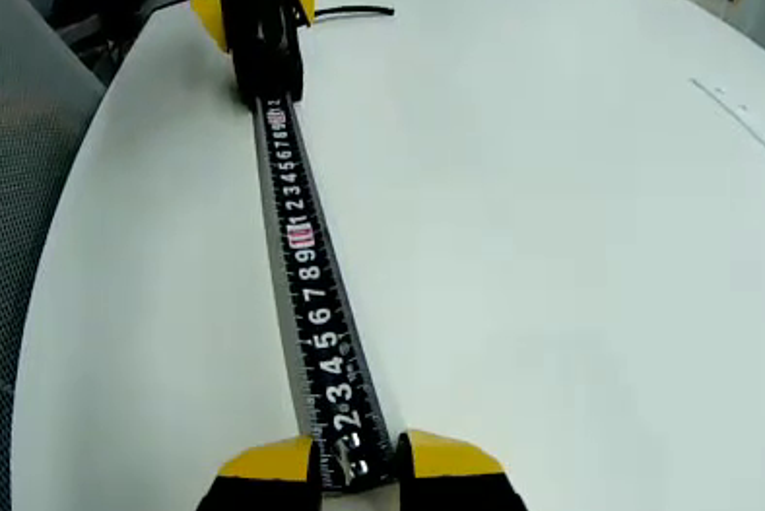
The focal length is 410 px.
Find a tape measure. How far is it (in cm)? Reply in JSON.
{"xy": [332, 389], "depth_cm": 12.6}
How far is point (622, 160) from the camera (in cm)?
22.3
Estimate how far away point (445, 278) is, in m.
0.172
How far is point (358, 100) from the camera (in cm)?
26.6
